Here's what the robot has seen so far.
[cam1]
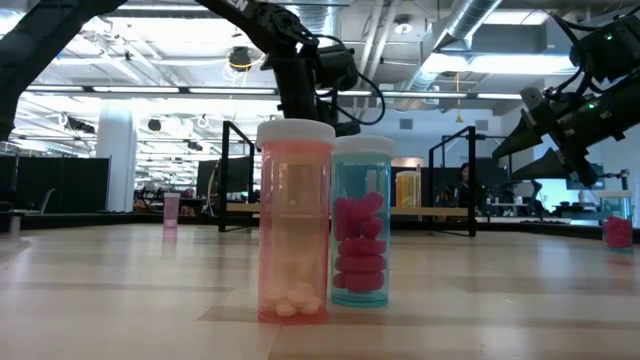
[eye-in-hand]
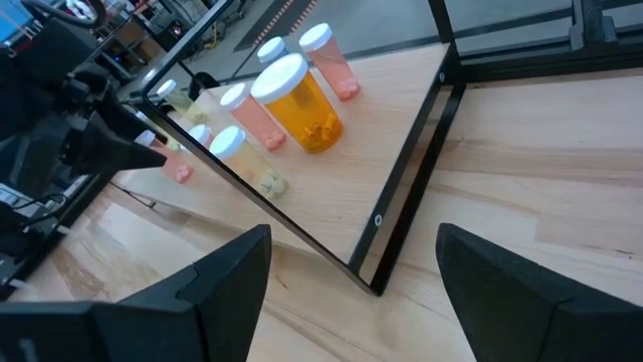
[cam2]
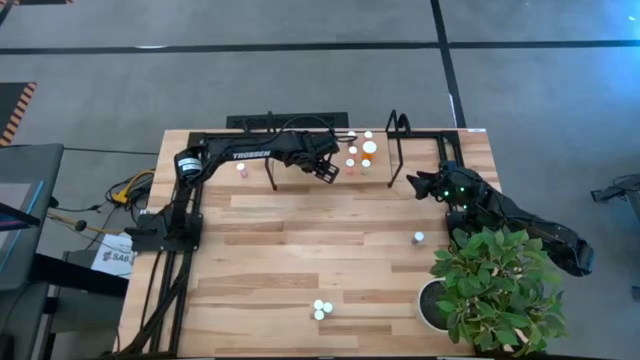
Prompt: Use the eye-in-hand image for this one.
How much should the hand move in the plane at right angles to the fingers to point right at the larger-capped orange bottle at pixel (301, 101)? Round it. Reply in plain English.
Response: Adjust 1in left and 1in up.

